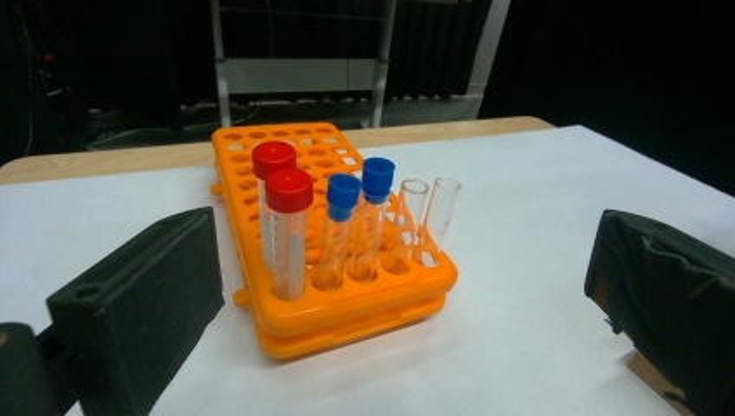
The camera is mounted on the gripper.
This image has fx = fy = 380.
From where the camera stands, is the red cap at pixel x=290, y=195 or the orange rack closer?
the red cap
How wide should I open the fingers to get around the red cap at pixel x=290, y=195 (centimeters)?
1.9 cm
Compute the norm of the vector from the orange rack at pixel x=304, y=325 to the red cap at pixel x=290, y=195. Give it in centimeters.
7.7 cm
